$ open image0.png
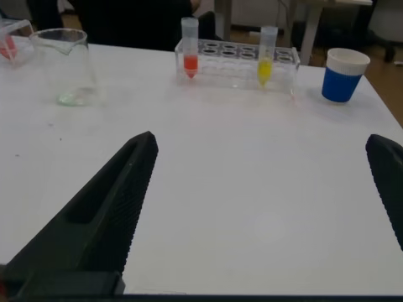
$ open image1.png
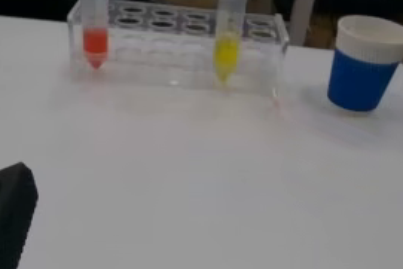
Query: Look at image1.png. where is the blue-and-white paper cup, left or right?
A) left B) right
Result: B
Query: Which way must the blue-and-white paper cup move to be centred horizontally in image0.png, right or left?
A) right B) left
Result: B
